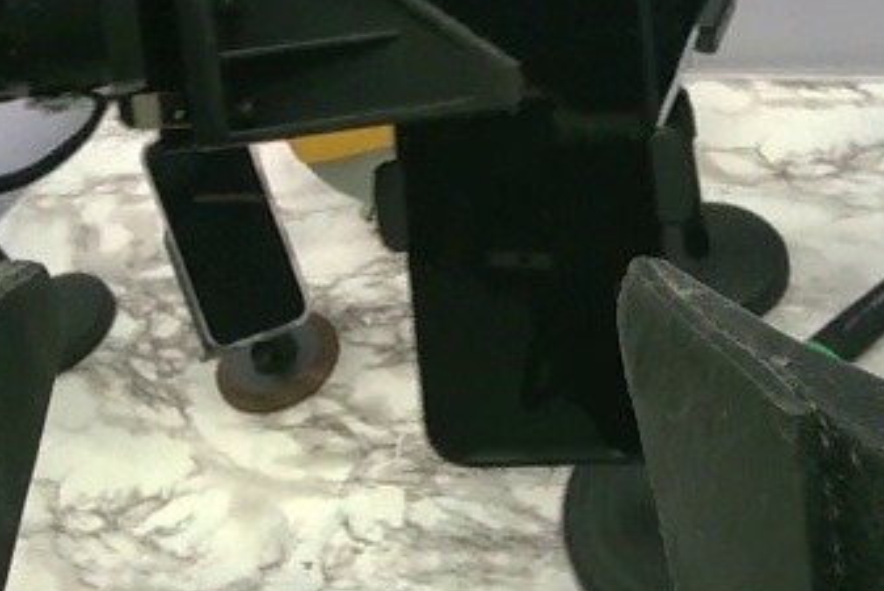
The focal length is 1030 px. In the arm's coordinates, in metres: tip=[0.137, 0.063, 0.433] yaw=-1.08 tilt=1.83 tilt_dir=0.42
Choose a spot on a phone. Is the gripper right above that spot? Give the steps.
Phone: pixel (531, 214)
Going straight down, the gripper lands: below the picture
Gap right in the picture ≈ 0.026 m
Gap up in the picture ≈ 0.108 m
Picture right, in the arm's axes = (cos(yaw), sin(yaw)) = (cos(-1.08), sin(-1.08)) = (0.471, -0.882)
Picture up, in the arm's axes = (-sin(yaw), cos(yaw)) = (0.882, 0.471)
Move = gap right × picture right + gap up × picture up = 0.026 × (0.471, -0.882) + 0.108 × (0.882, 0.471) = (0.108, 0.028) m
Target = tip + move = (0.137, 0.063) + (0.108, 0.028) = (0.245, 0.091) m
Length of the move = √(0.108² + 0.028²) = 0.112 m
Lined up (within 0.02 m)? 0.112 ≥ 0.02, so no
